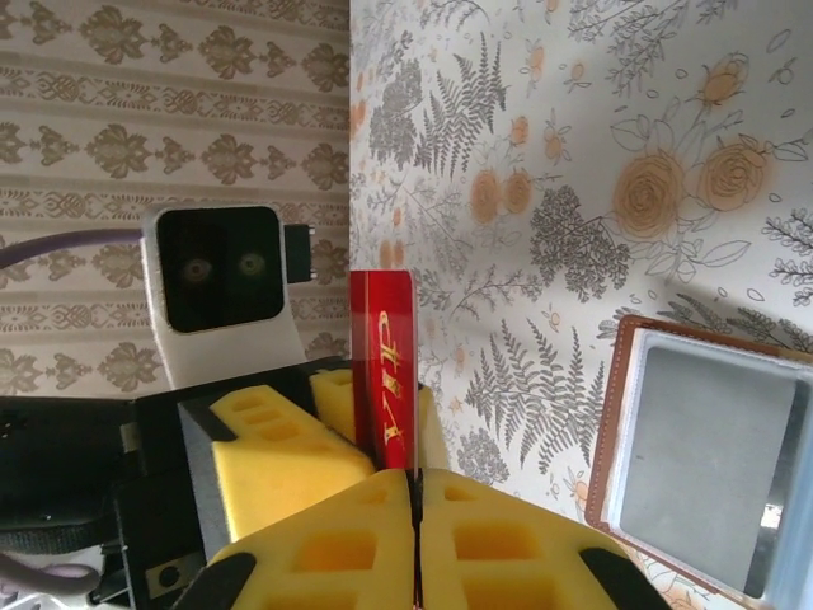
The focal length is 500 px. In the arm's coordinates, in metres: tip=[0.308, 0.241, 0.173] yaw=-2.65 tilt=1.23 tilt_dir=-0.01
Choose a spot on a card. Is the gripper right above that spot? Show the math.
Card: pixel (384, 369)
Going straight down, the gripper lands: right of the image
Error right in the image ≈ -0.001 m
Error up in the image ≈ 0.023 m
Image right, in the arm's axes = (cos(yaw), sin(yaw)) = (cos(-2.65), sin(-2.65)) = (-0.882, -0.472)
Image up, in the arm's axes = (-sin(yaw), cos(yaw)) = (0.472, -0.882)
Move = error right · image right + error up · image up = -0.001 · (-0.882, -0.472) + 0.023 · (0.472, -0.882) = (0.012, -0.020) m
Target = tip + move = (0.308, 0.241) + (0.012, -0.020) = (0.320, 0.221) m
Length of the move = √(0.012² + (-0.020)²) = 0.023 m
Lined up (within 0.02 m)? 0.023 ≥ 0.02, so no
